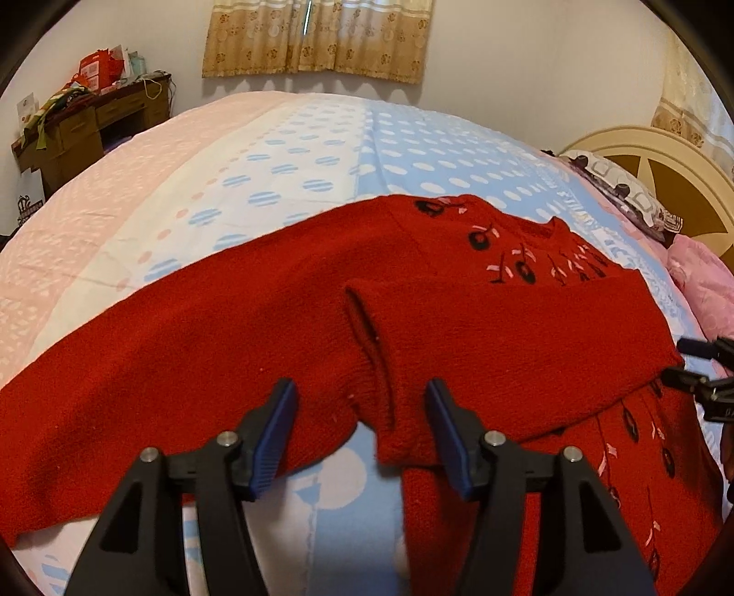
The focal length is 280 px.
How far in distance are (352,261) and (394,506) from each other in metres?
0.137

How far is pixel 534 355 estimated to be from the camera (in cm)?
14.1

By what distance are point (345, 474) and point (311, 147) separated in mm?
384

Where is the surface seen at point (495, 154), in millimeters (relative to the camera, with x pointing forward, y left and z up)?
(518, -318, 368)

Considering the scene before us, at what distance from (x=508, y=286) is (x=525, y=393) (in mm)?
83

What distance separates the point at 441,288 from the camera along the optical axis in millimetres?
158

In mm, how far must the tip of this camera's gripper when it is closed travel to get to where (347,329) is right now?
29

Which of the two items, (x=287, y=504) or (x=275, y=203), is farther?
(x=275, y=203)

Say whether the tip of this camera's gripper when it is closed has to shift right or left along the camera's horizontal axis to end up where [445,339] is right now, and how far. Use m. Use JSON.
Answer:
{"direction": "right", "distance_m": 0.044}

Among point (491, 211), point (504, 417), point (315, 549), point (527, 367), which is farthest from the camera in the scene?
point (491, 211)

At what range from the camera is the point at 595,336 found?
0.160 m

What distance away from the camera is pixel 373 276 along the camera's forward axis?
167 mm

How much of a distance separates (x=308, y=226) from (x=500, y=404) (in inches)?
6.63

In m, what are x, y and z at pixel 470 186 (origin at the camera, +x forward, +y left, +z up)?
(0.327, -0.150, 0.169)

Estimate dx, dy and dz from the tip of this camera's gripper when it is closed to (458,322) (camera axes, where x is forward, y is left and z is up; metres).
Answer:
(0.015, -0.054, 0.030)

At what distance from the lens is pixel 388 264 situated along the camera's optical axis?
6.92 inches

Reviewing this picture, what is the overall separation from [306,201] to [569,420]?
25.9cm

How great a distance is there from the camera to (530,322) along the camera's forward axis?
6.22 inches

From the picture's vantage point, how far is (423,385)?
0.118 metres

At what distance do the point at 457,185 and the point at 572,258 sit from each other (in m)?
0.171

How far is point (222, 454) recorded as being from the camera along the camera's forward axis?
0.215 ft

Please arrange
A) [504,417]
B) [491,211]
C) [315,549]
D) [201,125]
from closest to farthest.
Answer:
1. [315,549]
2. [504,417]
3. [491,211]
4. [201,125]

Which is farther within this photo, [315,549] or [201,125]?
[201,125]

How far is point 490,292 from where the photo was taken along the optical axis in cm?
16.8

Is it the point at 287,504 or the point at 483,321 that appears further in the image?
the point at 483,321

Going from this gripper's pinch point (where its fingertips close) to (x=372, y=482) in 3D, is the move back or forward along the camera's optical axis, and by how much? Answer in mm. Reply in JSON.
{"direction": "back", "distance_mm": 31}

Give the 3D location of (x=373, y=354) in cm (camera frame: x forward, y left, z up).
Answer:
(12.9, -0.7, -1.9)
